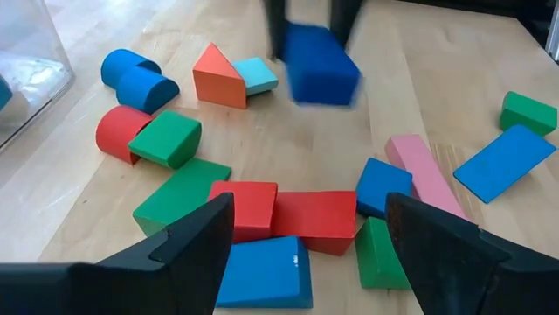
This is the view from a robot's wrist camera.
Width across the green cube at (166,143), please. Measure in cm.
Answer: 3.5 cm
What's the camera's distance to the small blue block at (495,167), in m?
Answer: 0.203 m
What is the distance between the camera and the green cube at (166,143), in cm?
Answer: 17.6 cm
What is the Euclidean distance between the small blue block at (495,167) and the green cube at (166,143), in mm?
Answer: 229 mm
